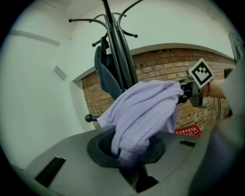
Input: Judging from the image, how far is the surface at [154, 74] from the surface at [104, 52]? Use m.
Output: 0.513 metres
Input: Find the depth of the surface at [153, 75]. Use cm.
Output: 50.5 centimetres
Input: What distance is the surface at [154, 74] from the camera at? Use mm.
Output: 503 millimetres
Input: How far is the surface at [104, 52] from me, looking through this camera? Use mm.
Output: 147 millimetres
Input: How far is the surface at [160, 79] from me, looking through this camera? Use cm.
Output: 49.3 centimetres
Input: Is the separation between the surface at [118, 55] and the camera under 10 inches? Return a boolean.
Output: True
